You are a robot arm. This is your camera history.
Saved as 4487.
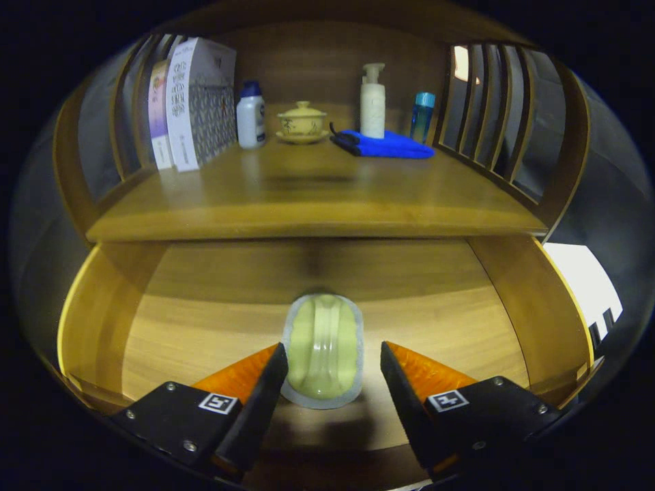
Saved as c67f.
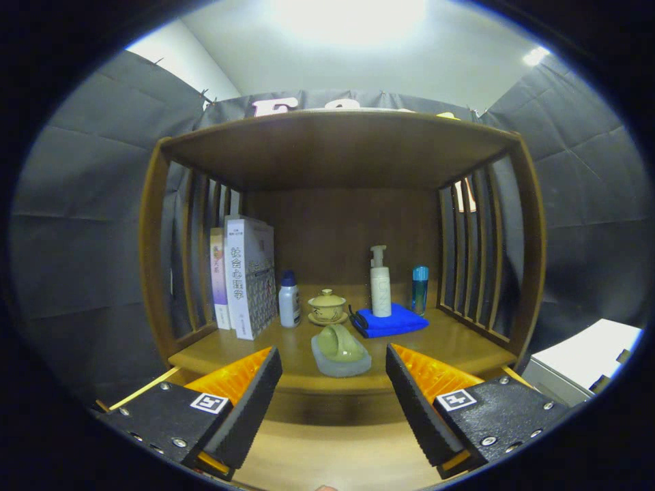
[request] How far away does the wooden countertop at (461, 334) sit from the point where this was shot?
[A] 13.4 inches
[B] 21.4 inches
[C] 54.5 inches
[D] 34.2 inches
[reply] [A] 13.4 inches
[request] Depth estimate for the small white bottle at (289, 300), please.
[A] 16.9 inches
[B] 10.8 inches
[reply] [A] 16.9 inches
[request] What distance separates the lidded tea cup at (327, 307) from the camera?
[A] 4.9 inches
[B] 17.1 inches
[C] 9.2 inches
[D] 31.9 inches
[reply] [B] 17.1 inches
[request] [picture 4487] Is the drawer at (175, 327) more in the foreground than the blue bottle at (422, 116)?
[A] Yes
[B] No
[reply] [A] Yes
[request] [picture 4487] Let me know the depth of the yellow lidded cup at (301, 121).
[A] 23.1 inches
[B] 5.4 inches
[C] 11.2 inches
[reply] [C] 11.2 inches
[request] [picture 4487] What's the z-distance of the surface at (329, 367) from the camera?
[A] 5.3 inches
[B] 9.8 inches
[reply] [A] 5.3 inches
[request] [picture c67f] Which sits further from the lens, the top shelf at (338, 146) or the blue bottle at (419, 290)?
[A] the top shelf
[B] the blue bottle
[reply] [B] the blue bottle
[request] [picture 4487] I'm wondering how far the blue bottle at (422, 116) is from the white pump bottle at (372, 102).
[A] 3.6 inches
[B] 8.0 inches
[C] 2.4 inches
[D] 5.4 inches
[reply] [A] 3.6 inches
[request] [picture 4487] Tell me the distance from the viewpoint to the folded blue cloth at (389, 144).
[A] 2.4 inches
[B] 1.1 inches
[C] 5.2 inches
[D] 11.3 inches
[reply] [D] 11.3 inches
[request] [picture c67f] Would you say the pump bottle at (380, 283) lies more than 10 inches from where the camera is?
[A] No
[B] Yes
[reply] [B] Yes
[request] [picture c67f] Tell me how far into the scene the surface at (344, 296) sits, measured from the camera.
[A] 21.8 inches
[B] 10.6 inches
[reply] [A] 21.8 inches
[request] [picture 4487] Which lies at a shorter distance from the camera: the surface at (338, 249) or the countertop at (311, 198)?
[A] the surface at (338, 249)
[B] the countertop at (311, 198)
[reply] [B] the countertop at (311, 198)
